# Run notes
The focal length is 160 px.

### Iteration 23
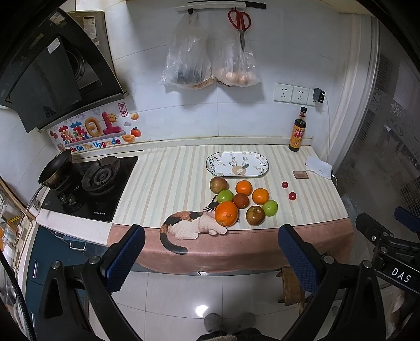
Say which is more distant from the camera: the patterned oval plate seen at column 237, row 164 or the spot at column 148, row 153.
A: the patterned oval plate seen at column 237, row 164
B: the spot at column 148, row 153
B
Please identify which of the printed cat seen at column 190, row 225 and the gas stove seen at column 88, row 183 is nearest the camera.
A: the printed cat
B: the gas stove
A
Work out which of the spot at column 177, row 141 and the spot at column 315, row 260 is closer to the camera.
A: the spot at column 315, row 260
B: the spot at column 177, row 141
A

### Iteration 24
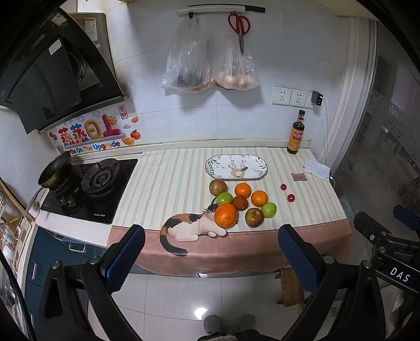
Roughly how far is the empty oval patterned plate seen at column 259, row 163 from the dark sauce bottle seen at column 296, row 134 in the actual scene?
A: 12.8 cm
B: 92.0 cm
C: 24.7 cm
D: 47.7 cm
C
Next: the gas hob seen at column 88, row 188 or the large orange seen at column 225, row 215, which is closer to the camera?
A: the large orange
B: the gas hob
A
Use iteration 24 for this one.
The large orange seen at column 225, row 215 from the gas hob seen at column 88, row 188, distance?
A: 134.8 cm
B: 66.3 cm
B
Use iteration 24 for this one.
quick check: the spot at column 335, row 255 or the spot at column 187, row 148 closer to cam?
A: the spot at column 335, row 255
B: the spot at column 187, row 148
A

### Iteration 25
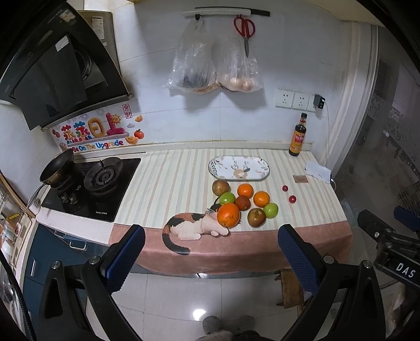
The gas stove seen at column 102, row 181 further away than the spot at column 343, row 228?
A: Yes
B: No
A
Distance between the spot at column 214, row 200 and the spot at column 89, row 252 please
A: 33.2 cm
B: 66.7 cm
B
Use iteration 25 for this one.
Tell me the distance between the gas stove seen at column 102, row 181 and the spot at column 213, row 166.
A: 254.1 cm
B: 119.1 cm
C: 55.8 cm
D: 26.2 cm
C
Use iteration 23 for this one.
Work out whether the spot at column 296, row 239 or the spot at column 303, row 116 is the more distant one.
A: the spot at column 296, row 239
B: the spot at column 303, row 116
B

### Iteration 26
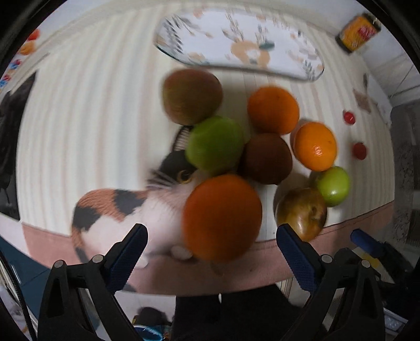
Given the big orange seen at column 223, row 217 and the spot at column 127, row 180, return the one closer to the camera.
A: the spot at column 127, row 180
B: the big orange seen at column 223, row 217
B
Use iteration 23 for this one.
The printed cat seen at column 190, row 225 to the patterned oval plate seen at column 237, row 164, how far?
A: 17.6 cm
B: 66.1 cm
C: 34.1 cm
C
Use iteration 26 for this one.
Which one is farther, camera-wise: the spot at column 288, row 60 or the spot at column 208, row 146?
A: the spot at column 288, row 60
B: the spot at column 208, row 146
A
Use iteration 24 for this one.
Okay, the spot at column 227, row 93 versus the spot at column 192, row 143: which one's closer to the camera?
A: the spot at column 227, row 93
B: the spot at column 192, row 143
A
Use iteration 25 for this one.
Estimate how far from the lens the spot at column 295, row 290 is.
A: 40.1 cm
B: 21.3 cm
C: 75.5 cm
C
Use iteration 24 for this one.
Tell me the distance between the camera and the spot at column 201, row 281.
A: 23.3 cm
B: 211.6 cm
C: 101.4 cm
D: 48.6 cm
C
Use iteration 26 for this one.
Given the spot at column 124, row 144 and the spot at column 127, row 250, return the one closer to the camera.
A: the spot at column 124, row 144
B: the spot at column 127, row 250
B
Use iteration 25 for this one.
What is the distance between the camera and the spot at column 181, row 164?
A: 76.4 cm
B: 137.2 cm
A
